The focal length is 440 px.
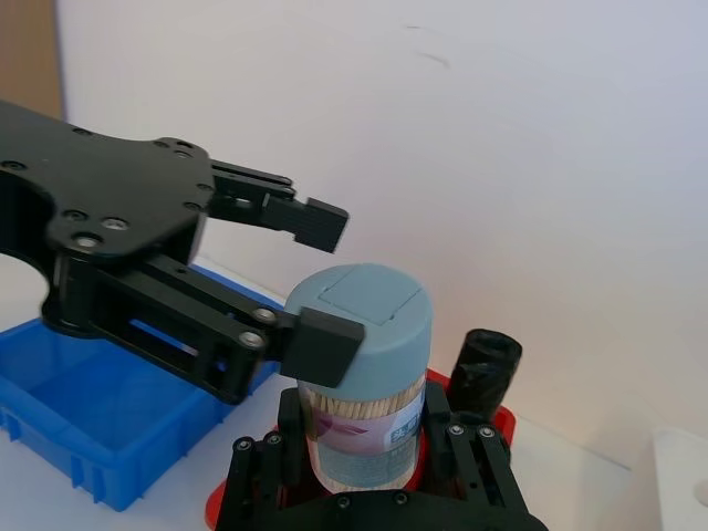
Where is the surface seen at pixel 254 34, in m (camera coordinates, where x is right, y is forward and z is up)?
(-0.117, 0.519, 0.277)

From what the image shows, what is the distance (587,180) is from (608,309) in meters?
0.132

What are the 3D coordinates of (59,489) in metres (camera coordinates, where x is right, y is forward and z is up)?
(-0.226, 0.332, -0.172)

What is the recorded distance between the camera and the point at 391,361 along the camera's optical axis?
0.120m

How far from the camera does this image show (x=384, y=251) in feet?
1.758

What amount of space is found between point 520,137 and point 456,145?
0.063 meters

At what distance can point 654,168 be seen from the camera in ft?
1.244

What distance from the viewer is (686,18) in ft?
1.112

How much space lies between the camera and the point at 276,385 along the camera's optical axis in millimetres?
480

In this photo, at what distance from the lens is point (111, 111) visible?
67.4 centimetres

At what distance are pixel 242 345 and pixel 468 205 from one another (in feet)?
1.331

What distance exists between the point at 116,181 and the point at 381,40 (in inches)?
15.97

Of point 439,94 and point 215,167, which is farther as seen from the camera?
point 439,94

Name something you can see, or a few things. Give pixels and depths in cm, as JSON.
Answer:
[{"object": "swab jar", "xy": [364, 365], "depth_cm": 11.7}]

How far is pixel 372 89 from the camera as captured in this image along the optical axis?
0.475m

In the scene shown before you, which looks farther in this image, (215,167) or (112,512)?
(112,512)

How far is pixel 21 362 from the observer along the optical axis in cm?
38.0

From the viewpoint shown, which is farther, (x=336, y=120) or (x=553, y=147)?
(x=336, y=120)
